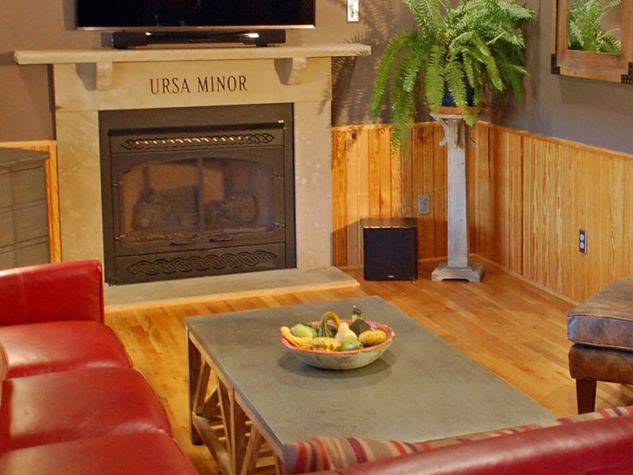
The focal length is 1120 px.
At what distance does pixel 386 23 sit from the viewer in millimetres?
6384

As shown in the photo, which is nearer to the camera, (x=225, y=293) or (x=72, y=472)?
(x=72, y=472)

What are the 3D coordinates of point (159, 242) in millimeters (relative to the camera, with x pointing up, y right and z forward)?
(-22, -838, 6184)

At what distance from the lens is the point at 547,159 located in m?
5.79

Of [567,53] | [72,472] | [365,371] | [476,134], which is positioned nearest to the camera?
[72,472]

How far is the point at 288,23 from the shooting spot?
6.12 metres

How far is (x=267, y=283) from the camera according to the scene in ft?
20.1

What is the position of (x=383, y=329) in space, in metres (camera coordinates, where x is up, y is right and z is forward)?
(-0.28, 0.21, 3.39)

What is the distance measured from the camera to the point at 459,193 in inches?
239

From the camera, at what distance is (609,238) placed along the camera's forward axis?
5.28 m

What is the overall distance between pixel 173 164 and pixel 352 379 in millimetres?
3184

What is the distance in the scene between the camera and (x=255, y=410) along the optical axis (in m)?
3.02

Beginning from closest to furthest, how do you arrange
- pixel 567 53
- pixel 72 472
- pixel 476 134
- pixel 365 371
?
pixel 72 472, pixel 365 371, pixel 567 53, pixel 476 134

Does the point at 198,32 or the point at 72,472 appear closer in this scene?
the point at 72,472

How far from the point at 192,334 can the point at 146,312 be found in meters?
1.90

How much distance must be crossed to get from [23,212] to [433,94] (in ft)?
6.93

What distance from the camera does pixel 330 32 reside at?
20.7 ft

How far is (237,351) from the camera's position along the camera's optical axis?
139 inches

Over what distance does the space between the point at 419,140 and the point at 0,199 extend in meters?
2.38

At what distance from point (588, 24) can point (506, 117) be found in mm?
1060

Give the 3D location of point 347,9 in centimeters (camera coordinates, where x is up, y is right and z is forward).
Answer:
(130, 17, 630)

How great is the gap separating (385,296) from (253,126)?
1.23m

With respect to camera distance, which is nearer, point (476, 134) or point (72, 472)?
point (72, 472)
